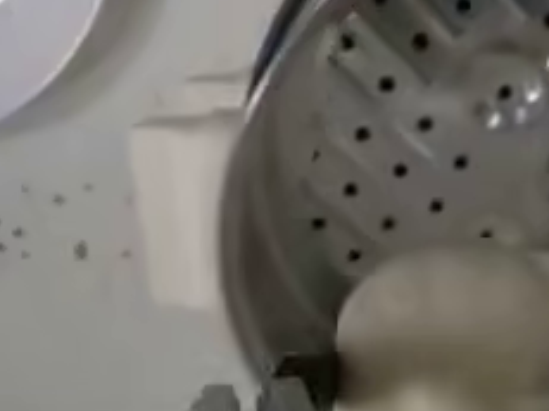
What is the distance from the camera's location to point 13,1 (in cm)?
46.6

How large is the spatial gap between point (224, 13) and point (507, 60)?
0.667 ft

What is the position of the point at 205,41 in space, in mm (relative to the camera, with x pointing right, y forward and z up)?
(-39, 477, 98)

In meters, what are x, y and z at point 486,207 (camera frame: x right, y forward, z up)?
(0.099, 0.352, -0.001)

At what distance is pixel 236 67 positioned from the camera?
0.483 meters

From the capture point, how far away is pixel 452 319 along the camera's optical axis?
0.221 metres

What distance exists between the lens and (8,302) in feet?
1.960

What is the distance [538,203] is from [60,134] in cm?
30.9

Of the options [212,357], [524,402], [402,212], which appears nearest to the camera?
[524,402]

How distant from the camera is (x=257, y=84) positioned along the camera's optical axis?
0.866 feet

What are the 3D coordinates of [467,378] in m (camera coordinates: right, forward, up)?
(0.055, 0.216, -0.049)

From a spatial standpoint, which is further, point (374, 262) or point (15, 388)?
point (15, 388)

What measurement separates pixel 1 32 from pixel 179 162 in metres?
0.230

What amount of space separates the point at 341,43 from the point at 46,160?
0.274 meters

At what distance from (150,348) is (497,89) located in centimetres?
37.6

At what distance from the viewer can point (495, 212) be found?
35.3cm

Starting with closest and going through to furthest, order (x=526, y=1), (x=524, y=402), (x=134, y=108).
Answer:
(x=524, y=402)
(x=526, y=1)
(x=134, y=108)

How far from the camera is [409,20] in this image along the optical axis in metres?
0.311

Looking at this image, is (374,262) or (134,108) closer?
(374,262)

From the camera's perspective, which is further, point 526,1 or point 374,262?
point 374,262

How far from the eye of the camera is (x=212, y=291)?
31.8cm

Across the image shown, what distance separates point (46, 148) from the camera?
527 millimetres

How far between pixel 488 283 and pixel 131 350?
432 millimetres
